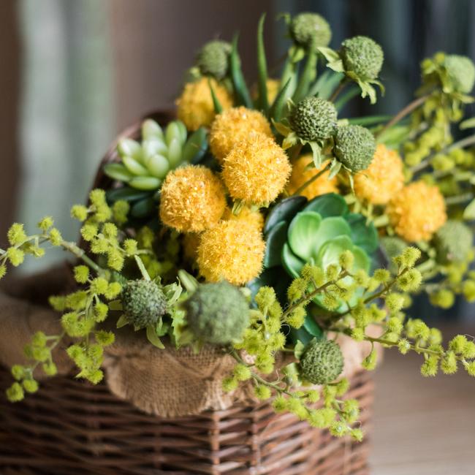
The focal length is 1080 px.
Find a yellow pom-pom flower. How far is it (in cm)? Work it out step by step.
Position in the image: (256, 170)
Endpoints: (241, 200), (272, 139)
Span in the image = √((272 − 241)² + (200 − 139)²) = 68 px
Physical span ≈ 3.0 cm
Distance = focal length × physical span ÷ span in the image = 1080 × 3.0 ÷ 68 = 47.6 cm
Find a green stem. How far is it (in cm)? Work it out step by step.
Position in the image: (403, 113)
Endpoints: (375, 136), (429, 93)
Span in the image = √((429 − 375)² + (136 − 93)²) = 69 px
Physical span ≈ 3.4 cm
Distance = focal length × physical span ÷ span in the image = 1080 × 3.4 ÷ 69 = 53.2 cm
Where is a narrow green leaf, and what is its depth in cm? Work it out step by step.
Position in the image: (261, 66)
Endpoints: (261, 15), (264, 112)
Span in the image = √((264 − 261)² + (112 − 15)²) = 97 px
Physical span ≈ 4.8 cm
Distance = focal length × physical span ÷ span in the image = 1080 × 4.8 ÷ 97 = 53.4 cm
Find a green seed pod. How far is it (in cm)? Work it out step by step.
Position in the image: (218, 313)
Endpoints: (191, 297), (244, 329)
Span in the image = √((244 − 191)² + (329 − 297)²) = 62 px
Physical span ≈ 2.5 cm
Distance = focal length × physical span ÷ span in the image = 1080 × 2.5 ÷ 62 = 43.5 cm
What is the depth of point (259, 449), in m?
0.52
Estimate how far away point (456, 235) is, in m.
0.56
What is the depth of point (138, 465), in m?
0.53
